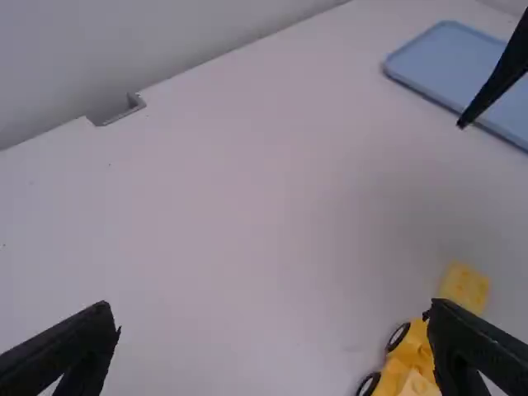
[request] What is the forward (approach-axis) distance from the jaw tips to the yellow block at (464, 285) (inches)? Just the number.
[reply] 5.8
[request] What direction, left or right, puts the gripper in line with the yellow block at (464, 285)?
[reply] right
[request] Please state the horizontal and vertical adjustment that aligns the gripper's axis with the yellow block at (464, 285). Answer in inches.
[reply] right 6.6, down 4.6
